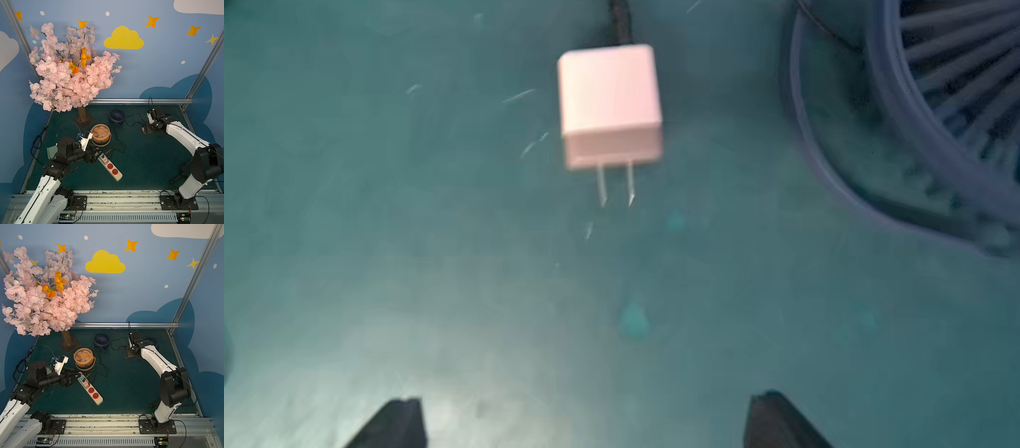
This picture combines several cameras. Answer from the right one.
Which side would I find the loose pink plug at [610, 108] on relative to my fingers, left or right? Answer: Right
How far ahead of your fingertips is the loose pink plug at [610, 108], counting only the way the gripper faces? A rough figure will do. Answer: Roughly 5 inches
